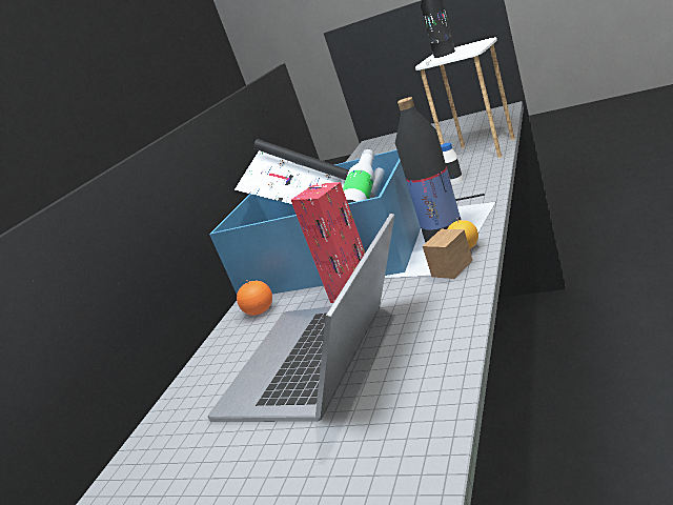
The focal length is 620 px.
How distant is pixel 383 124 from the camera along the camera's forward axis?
232.9cm

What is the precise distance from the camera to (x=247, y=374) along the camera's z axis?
110.5cm

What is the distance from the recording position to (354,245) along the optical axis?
121.2cm

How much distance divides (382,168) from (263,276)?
0.376 m

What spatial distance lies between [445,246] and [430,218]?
0.161 meters

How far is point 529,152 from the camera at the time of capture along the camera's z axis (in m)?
2.220

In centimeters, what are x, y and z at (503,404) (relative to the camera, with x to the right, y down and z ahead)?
(52.6, 47.9, 197.1)

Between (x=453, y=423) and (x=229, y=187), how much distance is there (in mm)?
1204

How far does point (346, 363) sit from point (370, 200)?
0.352m

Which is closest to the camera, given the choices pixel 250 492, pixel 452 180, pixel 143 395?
pixel 250 492

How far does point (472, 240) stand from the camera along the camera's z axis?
1.244 metres

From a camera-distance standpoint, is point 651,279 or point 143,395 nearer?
point 143,395

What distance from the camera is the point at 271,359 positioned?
1122 mm

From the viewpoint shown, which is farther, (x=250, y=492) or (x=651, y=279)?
(x=651, y=279)

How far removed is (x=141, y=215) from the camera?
4.884 ft

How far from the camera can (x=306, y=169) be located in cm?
146.5

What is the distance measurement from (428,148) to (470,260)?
237 millimetres

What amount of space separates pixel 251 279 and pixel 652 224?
6.523 feet

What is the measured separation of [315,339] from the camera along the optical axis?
3.721 ft

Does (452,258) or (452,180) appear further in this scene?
(452,180)

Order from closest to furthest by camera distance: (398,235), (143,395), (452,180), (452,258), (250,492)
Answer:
(250,492), (452,258), (398,235), (143,395), (452,180)

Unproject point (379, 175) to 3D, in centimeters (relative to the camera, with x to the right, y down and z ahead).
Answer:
(9.8, -17.8, 144.1)

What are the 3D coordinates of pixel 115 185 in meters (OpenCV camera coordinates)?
(-0.504, -0.152, 1.424)
